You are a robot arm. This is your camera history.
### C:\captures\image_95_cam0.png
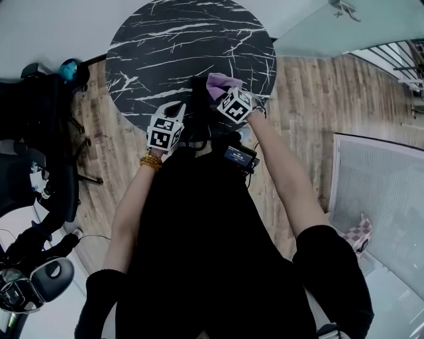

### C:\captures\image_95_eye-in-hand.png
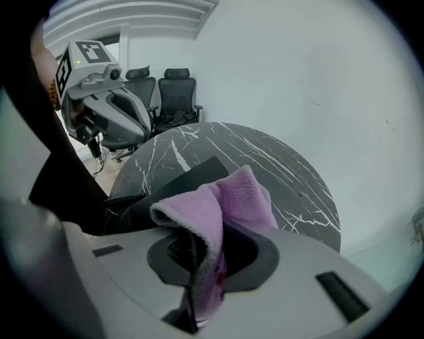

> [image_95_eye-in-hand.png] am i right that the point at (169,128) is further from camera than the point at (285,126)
yes
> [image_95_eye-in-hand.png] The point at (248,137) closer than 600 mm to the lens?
yes
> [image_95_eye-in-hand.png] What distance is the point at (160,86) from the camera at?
roughly 1012 mm
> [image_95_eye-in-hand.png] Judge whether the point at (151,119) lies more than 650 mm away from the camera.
yes
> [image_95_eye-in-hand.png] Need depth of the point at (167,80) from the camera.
roughly 1006 mm
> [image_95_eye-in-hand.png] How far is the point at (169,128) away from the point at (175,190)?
roughly 1094 mm
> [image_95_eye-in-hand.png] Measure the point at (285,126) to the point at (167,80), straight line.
roughly 1484 mm
